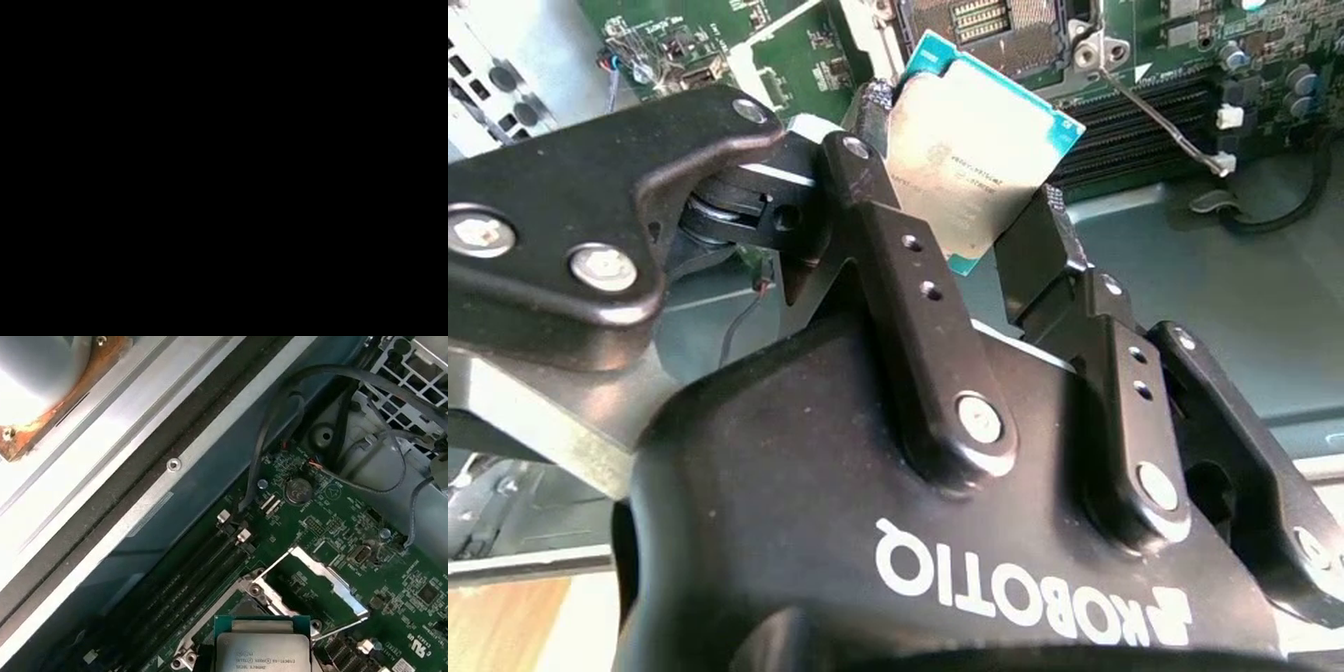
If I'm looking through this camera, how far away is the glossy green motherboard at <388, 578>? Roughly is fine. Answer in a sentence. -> The depth at the glossy green motherboard at <388, 578> is 245 millimetres.
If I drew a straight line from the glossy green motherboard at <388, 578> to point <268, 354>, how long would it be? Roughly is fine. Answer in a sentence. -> The segment joining the glossy green motherboard at <388, 578> and point <268, 354> has a length of 201 millimetres.
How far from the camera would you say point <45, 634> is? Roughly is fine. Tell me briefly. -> Along the camera's viewing axis, point <45, 634> is 186 millimetres out.
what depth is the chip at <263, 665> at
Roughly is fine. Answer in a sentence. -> From the lens, the chip at <263, 665> is about 150 millimetres away.
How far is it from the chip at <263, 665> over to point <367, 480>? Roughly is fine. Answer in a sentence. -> A string stretched from the chip at <263, 665> to point <367, 480> would measure 183 millimetres.
